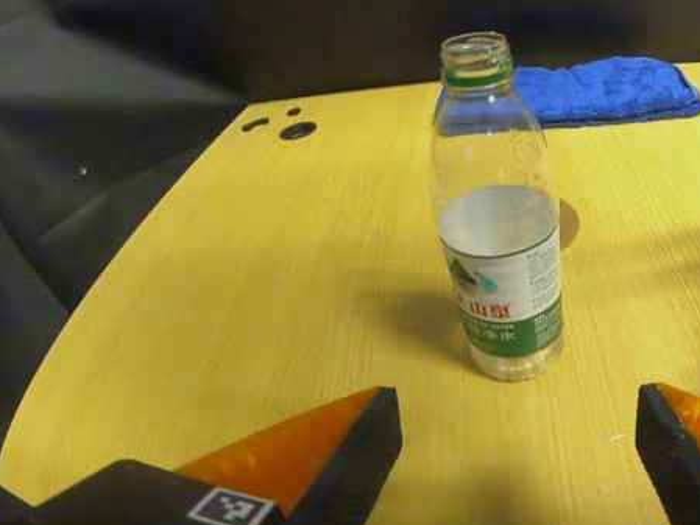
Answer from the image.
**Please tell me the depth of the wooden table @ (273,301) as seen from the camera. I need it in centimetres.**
41.4 cm.

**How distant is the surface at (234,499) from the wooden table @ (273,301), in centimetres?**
I'd say 32.0 cm.

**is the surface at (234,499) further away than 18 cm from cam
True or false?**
false

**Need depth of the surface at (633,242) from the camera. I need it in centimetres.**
I'd say 35.5 cm.

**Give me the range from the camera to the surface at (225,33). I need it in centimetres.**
Estimated at 64.5 cm.

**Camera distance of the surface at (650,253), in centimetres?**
Approximately 34.1 cm.

